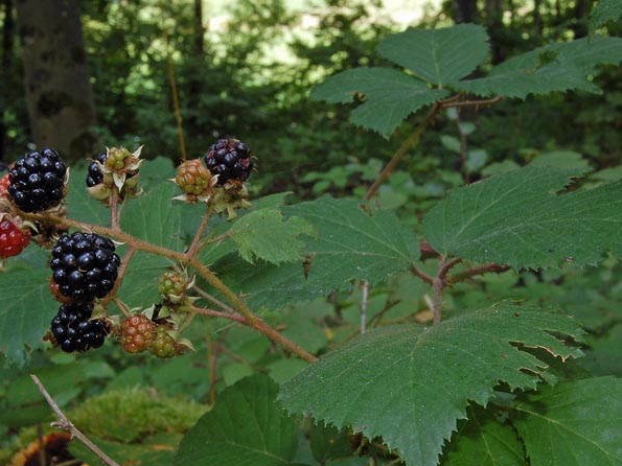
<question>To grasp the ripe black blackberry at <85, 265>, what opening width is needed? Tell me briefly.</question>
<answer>1.7 centimeters</answer>
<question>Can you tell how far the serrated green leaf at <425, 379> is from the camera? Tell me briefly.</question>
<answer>21.7 centimeters from the camera.</answer>
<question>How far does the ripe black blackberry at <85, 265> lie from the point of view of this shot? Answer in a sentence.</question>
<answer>It's about 23.1 centimeters away.</answer>
